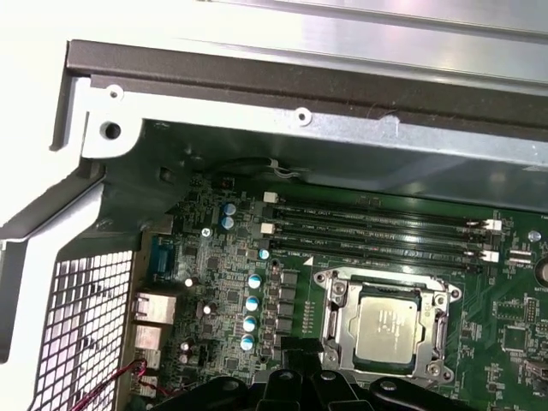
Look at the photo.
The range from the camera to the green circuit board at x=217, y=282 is 23.4 centimeters.
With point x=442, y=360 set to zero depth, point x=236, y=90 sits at -13.7 centimeters.
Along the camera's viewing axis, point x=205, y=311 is 22.1 centimeters out.
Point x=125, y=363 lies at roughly 20.1 centimeters from the camera.
